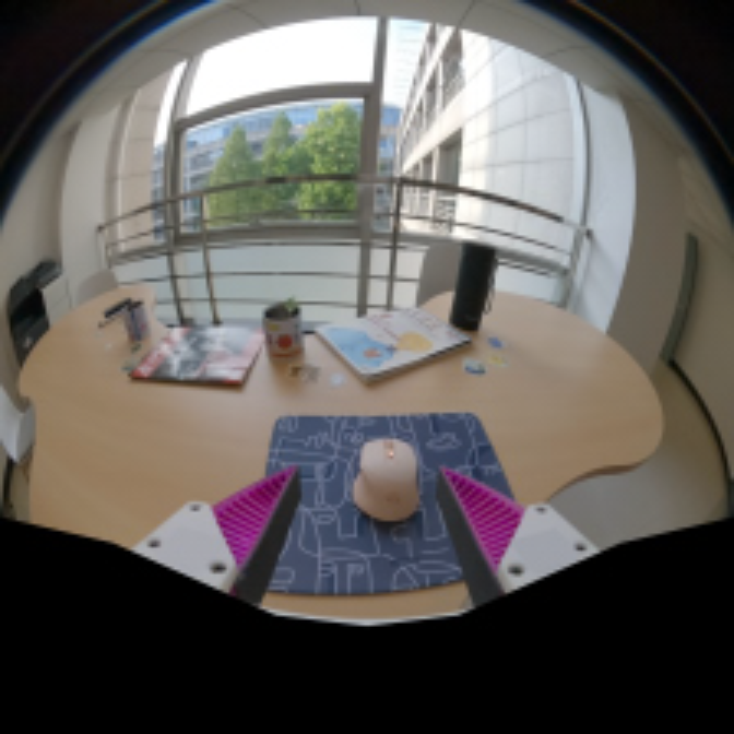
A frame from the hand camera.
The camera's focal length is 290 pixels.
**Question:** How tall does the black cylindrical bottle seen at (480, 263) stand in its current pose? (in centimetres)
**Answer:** ~19.1 cm

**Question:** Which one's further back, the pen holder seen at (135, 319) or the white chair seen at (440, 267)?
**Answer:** the white chair

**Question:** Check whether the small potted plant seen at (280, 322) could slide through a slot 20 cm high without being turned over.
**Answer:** yes

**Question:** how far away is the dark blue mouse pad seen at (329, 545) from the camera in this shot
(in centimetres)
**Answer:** ~25.0 cm

